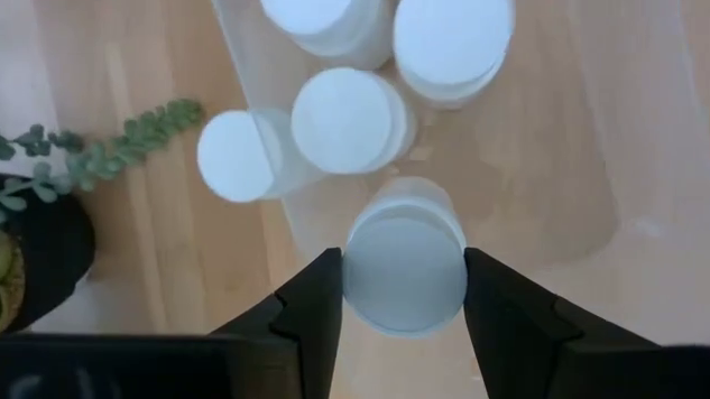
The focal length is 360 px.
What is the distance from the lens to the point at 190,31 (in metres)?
0.211

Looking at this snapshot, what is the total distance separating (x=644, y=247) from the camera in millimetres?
174

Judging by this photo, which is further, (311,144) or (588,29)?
(588,29)

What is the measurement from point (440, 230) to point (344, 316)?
0.136m

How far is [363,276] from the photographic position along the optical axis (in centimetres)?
10.1

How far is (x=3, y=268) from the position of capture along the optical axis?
0.599ft

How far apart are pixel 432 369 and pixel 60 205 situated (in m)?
0.244

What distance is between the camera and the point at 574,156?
17.5cm

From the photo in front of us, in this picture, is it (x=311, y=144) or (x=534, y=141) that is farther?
(x=534, y=141)

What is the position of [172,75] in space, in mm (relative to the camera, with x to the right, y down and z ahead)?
(-109, -74, 217)

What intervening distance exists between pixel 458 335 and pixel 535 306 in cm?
14.5

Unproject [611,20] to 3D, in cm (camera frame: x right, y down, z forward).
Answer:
(11.7, -8.2, 16.4)

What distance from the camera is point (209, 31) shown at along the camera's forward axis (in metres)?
0.208

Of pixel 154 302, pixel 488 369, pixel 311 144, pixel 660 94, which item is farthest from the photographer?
pixel 154 302

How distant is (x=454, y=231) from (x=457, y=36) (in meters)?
0.060

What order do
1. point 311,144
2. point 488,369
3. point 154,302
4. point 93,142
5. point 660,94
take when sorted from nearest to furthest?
point 488,369 → point 311,144 → point 660,94 → point 93,142 → point 154,302

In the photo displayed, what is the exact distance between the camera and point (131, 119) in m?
0.220

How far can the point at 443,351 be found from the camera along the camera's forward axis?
204mm

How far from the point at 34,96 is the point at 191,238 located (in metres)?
0.143

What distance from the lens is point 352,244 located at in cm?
10.0

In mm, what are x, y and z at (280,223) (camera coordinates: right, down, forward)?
(-44, 14, 215)

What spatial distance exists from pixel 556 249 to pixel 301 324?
0.164 m
